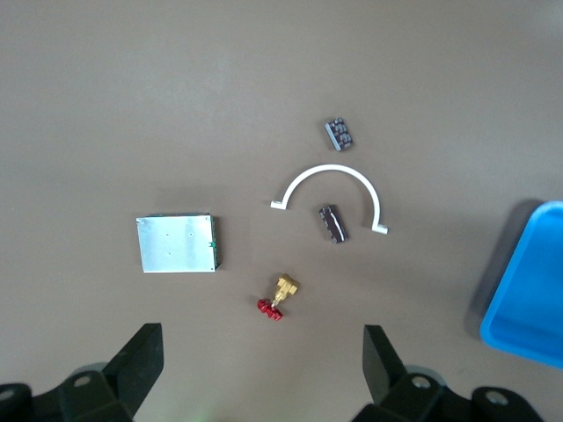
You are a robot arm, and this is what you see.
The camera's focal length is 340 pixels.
How far from the tips of my gripper is the white curved clip? Answer in a sentence. The straight-line distance between the gripper tips and the white curved clip is 0.422 m.
